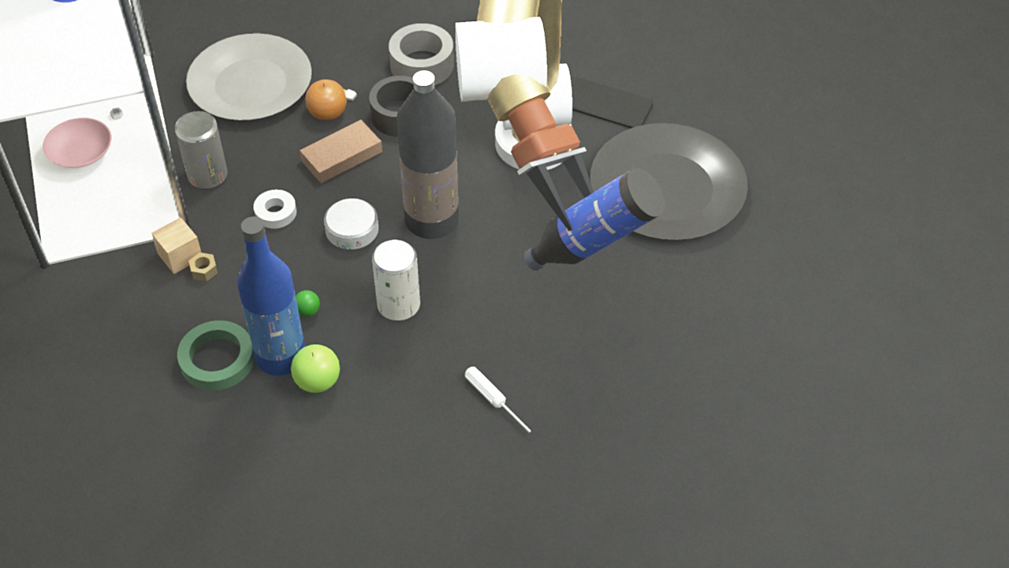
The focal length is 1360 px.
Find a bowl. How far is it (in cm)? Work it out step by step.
Location: (77, 142)
Opposite edges: (43, 142), (110, 142)
Size in pixels = 110 - 43 = 67 px
Real size ≈ 11.0 cm
Distance from the camera = focal length * real size / size in pixels = 1360 * 11.0 / 67 = 223.3 cm
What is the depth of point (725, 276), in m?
2.152
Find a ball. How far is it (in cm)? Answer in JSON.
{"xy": [307, 303], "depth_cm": 207.1}
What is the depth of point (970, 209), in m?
2.240
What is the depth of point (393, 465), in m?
1.938
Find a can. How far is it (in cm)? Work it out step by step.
Location: (396, 279)
Opposite edges: (374, 282), (417, 278)
Size in pixels = sqrt((417 - 374)^2 + (282 - 278)^2) = 43 px
Real size ≈ 6.4 cm
Distance from the camera = focal length * real size / size in pixels = 1360 * 6.4 / 43 = 202.4 cm
